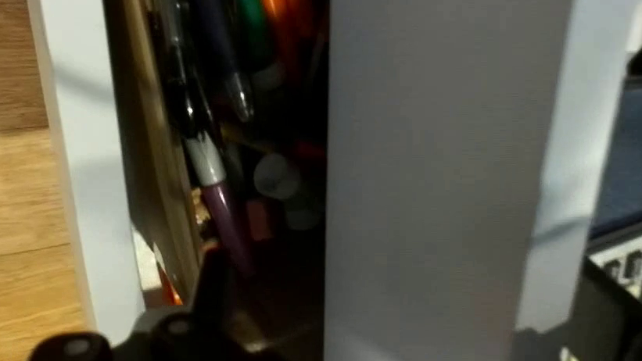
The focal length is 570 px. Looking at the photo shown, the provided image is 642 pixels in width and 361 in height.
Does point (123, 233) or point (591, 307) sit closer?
point (591, 307)

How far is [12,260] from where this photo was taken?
60.0cm

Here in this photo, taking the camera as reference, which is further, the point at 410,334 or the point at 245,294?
the point at 245,294

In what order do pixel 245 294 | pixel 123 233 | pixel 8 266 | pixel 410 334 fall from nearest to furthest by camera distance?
pixel 410 334
pixel 123 233
pixel 245 294
pixel 8 266

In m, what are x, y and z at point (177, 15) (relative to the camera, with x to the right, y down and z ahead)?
(-0.053, -0.061, 0.212)

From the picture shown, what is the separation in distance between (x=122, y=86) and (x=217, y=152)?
52mm

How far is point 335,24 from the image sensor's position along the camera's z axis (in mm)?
170

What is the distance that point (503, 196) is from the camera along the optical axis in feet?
0.398

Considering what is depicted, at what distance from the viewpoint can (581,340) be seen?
0.142m

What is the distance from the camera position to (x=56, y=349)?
101mm

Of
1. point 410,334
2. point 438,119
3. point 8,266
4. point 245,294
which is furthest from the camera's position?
point 8,266

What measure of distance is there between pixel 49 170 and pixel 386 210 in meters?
0.527

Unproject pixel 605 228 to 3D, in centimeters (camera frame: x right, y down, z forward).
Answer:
(9.3, 1.6, 19.5)

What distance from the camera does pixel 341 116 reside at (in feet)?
0.573

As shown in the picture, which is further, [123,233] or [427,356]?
[123,233]

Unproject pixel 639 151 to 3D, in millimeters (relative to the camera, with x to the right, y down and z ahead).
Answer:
(103, -9, 195)

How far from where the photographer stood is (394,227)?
159 millimetres

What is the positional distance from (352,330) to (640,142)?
0.111m

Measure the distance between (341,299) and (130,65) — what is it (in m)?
0.111

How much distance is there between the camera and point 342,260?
190 millimetres

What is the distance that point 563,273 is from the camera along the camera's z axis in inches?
4.80

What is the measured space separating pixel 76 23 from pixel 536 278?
13.8 centimetres
